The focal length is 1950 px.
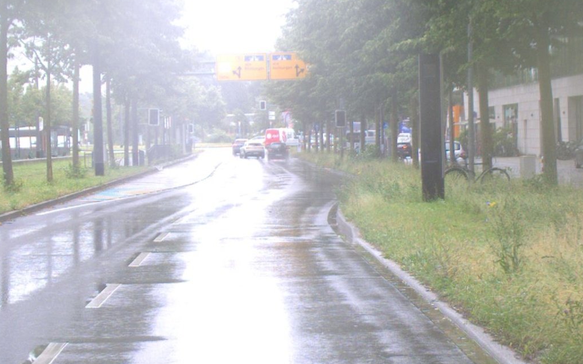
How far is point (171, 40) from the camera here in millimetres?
79837

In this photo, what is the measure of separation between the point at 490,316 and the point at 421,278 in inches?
206

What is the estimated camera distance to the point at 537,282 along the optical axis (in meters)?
15.1

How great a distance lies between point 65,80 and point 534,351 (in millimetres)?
47097

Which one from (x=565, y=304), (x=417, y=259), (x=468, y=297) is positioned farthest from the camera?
(x=417, y=259)

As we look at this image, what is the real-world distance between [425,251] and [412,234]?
4.32m

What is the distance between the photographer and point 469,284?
57.2 ft

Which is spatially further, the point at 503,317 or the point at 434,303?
the point at 434,303

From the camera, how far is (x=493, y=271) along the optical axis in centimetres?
1689

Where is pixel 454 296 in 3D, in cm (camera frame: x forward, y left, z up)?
(1749, -146, -102)

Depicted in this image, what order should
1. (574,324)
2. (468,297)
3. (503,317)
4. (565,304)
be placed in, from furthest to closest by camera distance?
(468,297), (503,317), (565,304), (574,324)

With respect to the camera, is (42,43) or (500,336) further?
(42,43)

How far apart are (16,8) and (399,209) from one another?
734 inches

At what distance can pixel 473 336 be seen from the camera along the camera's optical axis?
14.6m

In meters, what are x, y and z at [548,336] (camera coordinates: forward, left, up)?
(12.67, -1.67, -1.00)

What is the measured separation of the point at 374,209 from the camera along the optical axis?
33.4 meters

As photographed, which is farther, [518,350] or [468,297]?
[468,297]

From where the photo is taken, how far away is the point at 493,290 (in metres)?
16.0

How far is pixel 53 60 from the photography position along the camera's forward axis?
59574 mm

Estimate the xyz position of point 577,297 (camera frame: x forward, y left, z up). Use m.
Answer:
(13.09, -1.91, -0.77)

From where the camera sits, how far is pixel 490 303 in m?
15.7

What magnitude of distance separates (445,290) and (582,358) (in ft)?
21.4

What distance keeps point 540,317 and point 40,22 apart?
151ft
